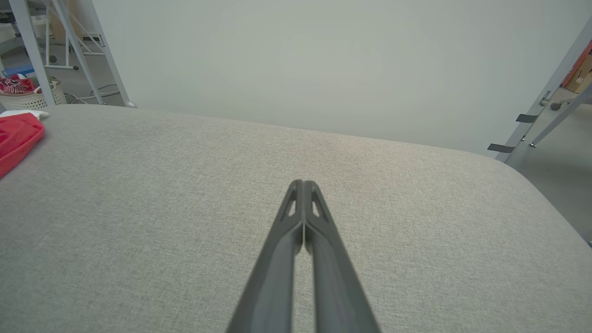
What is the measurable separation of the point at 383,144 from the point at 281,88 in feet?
1.085

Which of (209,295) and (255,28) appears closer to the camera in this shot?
(209,295)

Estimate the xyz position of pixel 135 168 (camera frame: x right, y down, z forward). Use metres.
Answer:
(-0.221, 0.004, 0.313)

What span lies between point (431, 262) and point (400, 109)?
1.518 feet

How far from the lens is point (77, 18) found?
217.2 cm

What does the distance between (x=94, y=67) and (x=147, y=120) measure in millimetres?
2137

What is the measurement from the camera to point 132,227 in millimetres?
241

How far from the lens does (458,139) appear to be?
2.009 feet

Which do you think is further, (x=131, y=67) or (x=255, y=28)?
(x=131, y=67)

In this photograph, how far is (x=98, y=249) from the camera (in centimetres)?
22.1

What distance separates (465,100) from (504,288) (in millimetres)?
487

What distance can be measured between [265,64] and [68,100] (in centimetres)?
150.2

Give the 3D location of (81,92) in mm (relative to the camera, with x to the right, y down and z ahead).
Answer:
(-1386, -473, 1423)

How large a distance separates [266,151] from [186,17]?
0.468 meters

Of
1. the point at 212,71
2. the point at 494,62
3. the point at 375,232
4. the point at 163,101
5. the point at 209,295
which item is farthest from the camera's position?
the point at 163,101

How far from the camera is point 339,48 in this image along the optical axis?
540mm

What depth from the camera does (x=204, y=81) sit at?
66.8 cm

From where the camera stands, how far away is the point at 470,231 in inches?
10.56

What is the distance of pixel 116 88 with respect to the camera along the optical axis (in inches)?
59.33

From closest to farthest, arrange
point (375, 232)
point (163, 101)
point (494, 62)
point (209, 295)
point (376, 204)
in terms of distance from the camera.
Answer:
point (209, 295), point (375, 232), point (376, 204), point (494, 62), point (163, 101)

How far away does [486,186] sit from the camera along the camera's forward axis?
0.346 m

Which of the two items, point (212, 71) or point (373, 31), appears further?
point (212, 71)

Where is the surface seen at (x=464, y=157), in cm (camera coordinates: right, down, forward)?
(31.9, -1.5, 42.1)
